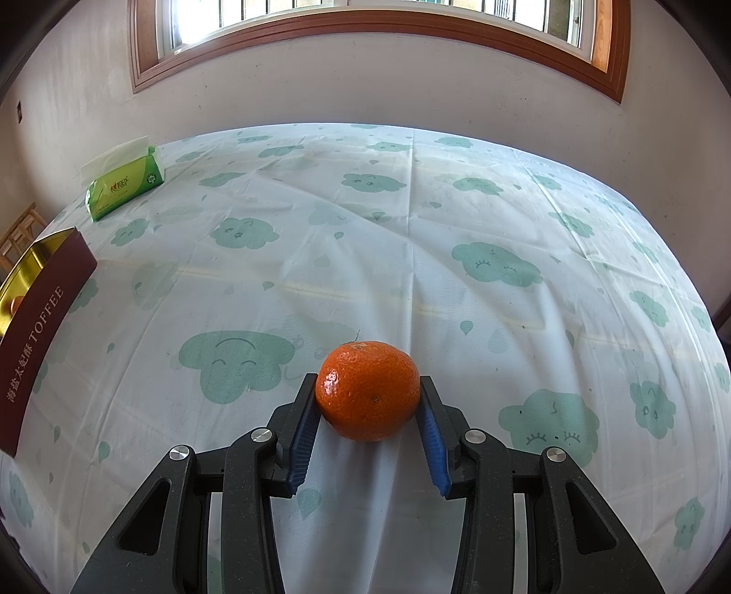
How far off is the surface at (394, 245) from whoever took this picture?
19.6 centimeters.
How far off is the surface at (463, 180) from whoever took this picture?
28.3 centimeters.
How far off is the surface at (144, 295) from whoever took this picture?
16.4 centimeters.
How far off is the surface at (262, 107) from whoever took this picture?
59.9 centimeters.
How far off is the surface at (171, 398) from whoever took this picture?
11.8 centimeters.
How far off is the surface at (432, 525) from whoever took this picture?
8.7 centimeters.
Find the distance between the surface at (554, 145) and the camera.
52.3 centimeters.
